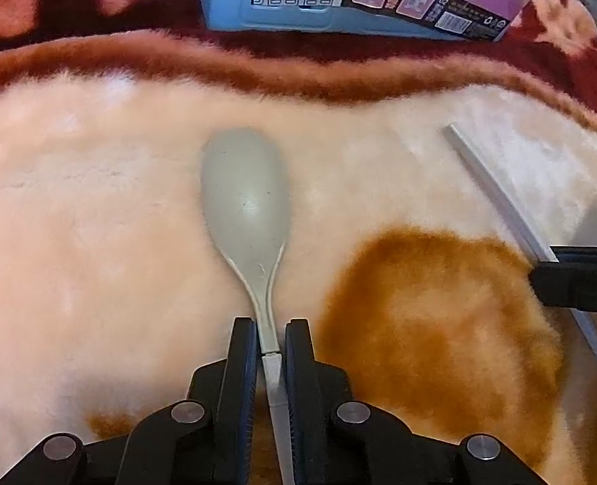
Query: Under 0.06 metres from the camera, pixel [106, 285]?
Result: no
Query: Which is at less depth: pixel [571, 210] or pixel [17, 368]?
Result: pixel [17, 368]
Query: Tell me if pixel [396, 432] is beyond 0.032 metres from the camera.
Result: yes
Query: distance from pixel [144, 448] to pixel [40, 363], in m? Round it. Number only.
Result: 0.06
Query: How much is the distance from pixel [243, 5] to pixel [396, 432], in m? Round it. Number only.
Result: 0.17
